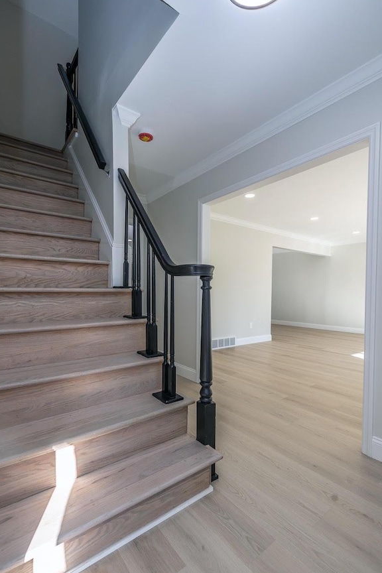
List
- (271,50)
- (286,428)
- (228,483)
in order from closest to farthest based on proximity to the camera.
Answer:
(228,483) → (271,50) → (286,428)

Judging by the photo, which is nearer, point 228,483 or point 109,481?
point 109,481

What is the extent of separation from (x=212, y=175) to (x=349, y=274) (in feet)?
20.6

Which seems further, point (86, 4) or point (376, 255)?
point (86, 4)

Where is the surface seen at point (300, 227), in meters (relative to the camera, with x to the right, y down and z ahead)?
(2.38, -1.28, 5.92)

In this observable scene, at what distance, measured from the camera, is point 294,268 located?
8663 millimetres

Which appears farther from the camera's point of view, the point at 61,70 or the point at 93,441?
the point at 61,70

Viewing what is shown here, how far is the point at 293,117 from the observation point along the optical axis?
2.14 meters

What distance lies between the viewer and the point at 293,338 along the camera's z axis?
6247 millimetres

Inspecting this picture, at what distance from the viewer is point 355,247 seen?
747cm

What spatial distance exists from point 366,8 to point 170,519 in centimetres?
264

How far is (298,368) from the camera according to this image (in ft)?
12.2

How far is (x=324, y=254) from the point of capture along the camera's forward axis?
25.2 feet

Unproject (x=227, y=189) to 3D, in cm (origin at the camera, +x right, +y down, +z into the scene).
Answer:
(37, -97, 274)

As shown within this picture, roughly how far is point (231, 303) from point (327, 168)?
8.98 ft

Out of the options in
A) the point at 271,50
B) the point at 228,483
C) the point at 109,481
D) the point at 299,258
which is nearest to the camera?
the point at 109,481

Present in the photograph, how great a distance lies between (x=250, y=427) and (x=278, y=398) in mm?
710

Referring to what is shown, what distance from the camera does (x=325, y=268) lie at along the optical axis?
8003 mm

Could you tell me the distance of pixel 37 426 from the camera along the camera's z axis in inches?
45.9

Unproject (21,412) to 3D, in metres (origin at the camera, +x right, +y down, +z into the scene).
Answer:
(-0.78, 0.58, 1.18)

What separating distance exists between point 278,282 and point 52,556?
8.95 meters

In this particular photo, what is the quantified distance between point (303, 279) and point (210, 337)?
7.84 metres

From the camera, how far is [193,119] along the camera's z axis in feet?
7.51
